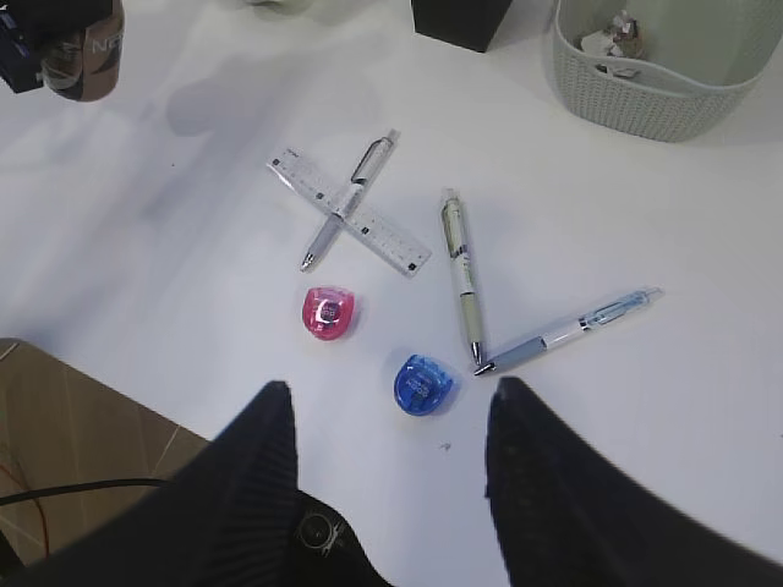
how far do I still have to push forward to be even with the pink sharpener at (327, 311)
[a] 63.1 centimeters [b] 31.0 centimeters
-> [b] 31.0 centimeters
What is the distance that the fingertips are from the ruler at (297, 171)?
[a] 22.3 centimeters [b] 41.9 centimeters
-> [b] 41.9 centimeters
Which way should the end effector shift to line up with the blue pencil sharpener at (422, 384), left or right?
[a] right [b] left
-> [a] right
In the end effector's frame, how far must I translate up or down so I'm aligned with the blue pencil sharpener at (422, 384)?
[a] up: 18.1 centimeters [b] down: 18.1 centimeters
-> [b] down: 18.1 centimeters
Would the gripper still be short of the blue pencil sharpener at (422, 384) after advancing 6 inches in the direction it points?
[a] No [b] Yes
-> [b] Yes
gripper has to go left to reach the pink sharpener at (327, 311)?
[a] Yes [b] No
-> [a] Yes
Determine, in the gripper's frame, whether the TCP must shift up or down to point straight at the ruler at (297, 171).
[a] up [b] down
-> [b] down
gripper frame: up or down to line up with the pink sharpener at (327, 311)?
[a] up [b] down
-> [b] down
